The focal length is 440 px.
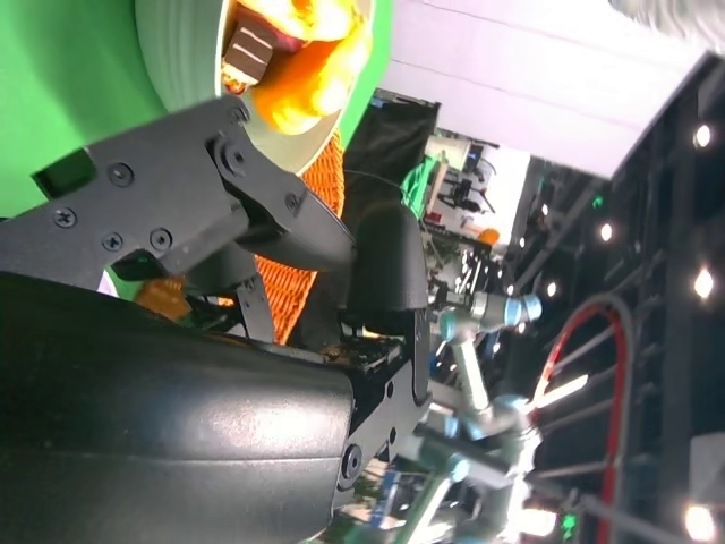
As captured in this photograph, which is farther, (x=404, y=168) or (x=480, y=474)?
(x=480, y=474)

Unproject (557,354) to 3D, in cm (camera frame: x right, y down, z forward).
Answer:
(224.8, 98.8, 520.0)

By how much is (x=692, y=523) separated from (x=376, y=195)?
322.6cm

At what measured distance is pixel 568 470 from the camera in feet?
15.292

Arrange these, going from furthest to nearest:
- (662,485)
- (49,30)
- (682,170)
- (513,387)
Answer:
1. (513,387)
2. (682,170)
3. (662,485)
4. (49,30)

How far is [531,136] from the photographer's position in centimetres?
256.8

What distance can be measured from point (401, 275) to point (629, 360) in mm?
4632

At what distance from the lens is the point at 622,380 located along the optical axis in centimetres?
405.0

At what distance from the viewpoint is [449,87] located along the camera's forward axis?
8.030 feet

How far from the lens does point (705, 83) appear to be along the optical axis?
153.75 inches

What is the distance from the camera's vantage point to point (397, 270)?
0.504 feet

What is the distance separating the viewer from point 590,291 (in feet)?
16.532

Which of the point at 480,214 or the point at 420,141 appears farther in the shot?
the point at 480,214

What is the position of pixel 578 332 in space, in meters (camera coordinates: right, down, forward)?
(2.440, 0.718, 5.092)

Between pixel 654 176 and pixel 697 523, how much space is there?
10.247 ft

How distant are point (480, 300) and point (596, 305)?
4.199 meters

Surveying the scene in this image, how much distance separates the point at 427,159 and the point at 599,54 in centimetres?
140.5

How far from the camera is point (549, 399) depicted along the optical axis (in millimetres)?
5112

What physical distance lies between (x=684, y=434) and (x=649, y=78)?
8.283 feet

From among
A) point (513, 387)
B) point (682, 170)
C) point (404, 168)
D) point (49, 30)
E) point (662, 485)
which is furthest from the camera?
point (513, 387)

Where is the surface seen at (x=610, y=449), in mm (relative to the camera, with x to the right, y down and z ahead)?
(2173, 1607, 3918)

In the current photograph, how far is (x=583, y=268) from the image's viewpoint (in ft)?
17.176

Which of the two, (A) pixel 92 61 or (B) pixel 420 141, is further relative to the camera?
(B) pixel 420 141
